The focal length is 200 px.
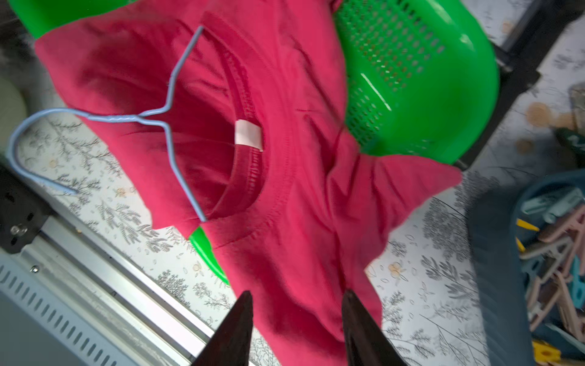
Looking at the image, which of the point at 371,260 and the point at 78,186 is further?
the point at 78,186

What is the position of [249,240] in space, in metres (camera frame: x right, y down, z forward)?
(-0.033, 0.038, 0.148)

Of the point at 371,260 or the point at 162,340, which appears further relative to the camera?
the point at 162,340

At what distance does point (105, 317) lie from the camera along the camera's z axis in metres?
0.26

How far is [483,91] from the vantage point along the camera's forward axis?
0.502 ft

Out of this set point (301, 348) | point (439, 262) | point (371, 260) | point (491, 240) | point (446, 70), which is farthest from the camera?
point (439, 262)

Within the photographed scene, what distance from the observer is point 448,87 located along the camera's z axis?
0.18m

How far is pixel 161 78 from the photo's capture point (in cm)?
19.4

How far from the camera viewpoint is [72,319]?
0.849 feet

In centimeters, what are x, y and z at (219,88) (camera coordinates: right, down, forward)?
(-8.0, -9.4, 21.5)

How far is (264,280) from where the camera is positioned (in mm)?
139

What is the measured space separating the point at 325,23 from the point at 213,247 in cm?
20.5

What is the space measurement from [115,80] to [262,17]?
0.447ft

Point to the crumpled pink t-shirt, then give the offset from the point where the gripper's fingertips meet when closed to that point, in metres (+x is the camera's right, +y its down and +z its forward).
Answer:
[285,158], offset (-0.009, -0.072, 0.082)

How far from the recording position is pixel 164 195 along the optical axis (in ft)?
0.49

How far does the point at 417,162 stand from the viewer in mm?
154

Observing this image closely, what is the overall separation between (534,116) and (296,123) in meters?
0.29

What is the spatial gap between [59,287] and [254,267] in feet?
1.00
